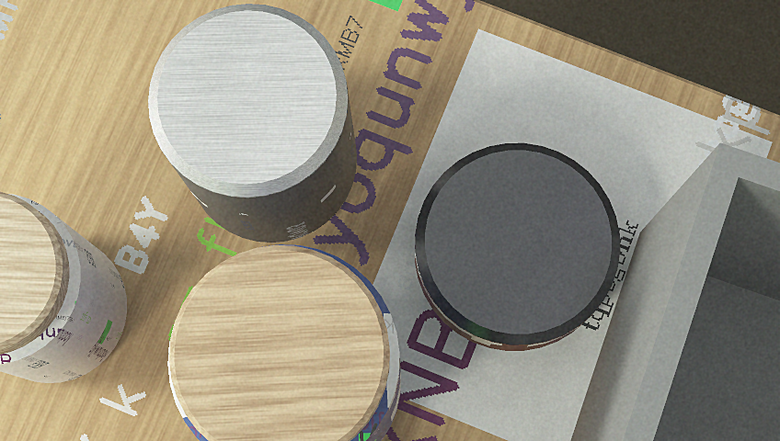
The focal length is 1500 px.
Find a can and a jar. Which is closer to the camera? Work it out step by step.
Can: at (516, 246), depth ≈ 61.6 cm
Jar: at (285, 351), depth ≈ 50.3 cm
Comparison: 50.3 < 61.6
Closer to the camera: jar
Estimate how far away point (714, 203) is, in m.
0.481
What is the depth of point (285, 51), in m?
0.554
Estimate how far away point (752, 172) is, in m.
0.483
